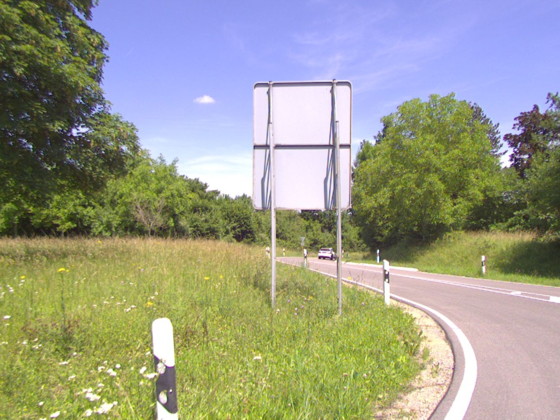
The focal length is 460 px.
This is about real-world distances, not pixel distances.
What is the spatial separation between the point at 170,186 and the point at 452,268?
26.7 metres

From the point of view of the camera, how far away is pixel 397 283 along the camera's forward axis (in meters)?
15.7

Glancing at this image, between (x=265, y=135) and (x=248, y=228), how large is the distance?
169 ft

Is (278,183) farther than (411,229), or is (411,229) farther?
(411,229)

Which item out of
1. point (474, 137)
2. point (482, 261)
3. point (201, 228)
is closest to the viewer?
point (482, 261)

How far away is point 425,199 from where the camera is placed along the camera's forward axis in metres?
32.6

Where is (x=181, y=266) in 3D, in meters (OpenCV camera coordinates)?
(-2.34, 1.29, 10.96)

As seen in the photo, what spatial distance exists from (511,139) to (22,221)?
52.3m

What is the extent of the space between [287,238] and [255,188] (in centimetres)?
6523

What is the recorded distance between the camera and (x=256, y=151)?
9596 millimetres

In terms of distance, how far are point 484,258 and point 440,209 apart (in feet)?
21.2

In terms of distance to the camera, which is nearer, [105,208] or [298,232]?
[105,208]

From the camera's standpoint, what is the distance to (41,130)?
41.5 ft

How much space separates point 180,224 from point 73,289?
41.6 meters

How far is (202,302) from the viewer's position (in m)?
7.78

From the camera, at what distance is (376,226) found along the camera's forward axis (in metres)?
45.9

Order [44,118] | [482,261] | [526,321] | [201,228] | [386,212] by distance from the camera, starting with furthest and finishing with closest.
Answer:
[201,228] > [386,212] > [482,261] > [44,118] > [526,321]

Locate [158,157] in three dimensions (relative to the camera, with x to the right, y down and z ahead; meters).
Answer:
(-11.74, -4.90, 44.90)

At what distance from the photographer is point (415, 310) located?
32.1 feet

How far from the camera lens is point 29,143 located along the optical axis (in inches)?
512

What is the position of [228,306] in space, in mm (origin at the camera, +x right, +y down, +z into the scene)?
(-853, 1541, 7611)

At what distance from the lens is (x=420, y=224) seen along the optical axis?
125 ft

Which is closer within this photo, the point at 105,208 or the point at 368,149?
the point at 105,208
